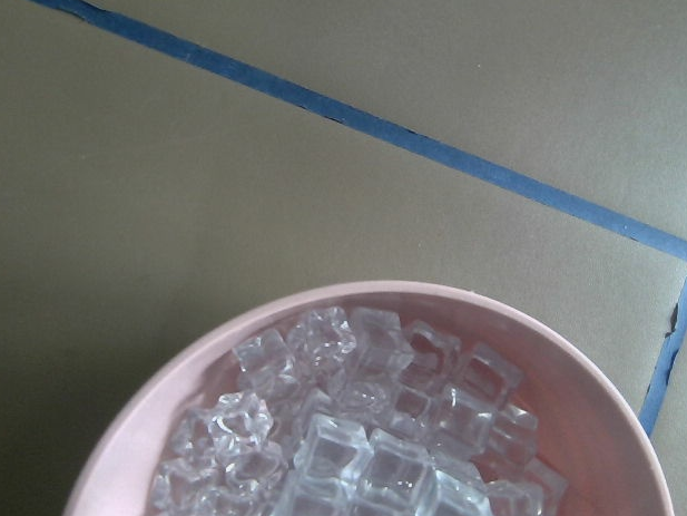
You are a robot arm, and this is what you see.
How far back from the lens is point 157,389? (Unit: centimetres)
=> 15.5 centimetres
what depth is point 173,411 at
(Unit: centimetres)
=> 20.1 centimetres
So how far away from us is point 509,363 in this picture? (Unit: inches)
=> 8.4 inches
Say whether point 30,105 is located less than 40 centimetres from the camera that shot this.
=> Yes
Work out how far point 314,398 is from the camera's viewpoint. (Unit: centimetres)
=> 20.6 centimetres
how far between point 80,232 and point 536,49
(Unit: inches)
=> 9.7 inches
